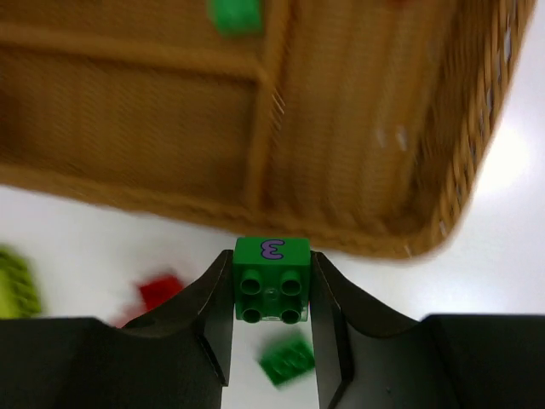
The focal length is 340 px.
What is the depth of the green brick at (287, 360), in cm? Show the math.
True size ≈ 3.1 cm
Edges: (278, 344), (297, 377)
Size in the image = √((297 − 278)² + (377 − 344)²) = 38 px
Distance = focal length × true size / size in the image = 340 × 3.1 / 38 = 27.7 cm
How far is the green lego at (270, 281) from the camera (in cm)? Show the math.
True size ≈ 3.3 cm
Edges: (270, 319), (272, 238)
Size in the image = √((272 − 270)² + (319 − 238)²) = 81 px
Distance = focal length × true size / size in the image = 340 × 3.3 / 81 = 13.9 cm
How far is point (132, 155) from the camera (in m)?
0.28
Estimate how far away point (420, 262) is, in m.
0.27
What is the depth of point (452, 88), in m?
0.21
